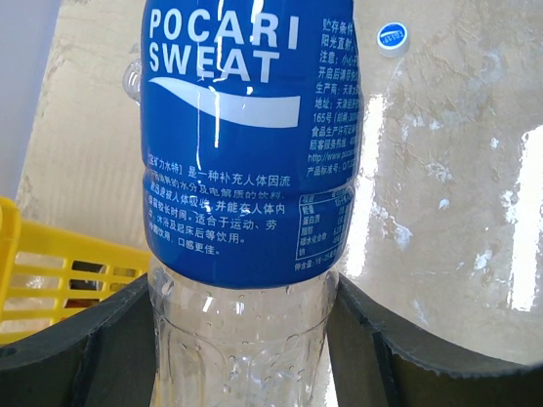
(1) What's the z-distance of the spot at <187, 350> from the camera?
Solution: 10.8cm
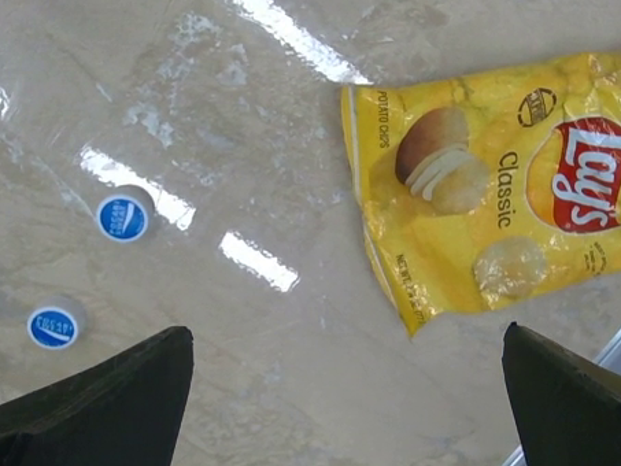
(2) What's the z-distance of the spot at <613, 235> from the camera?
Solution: 35.1cm
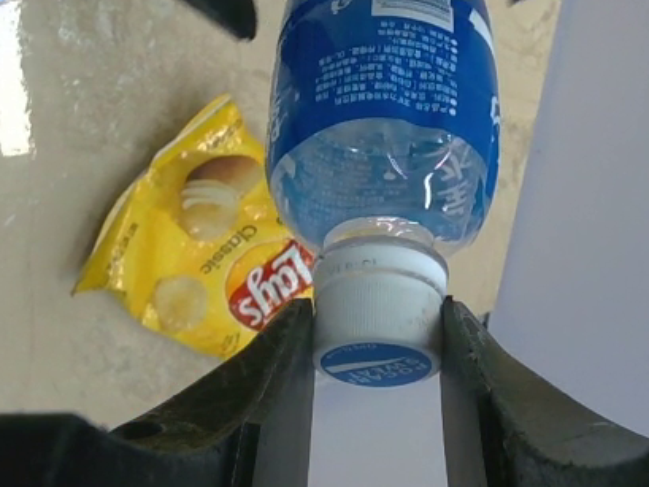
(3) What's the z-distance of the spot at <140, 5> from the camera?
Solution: 40.9cm
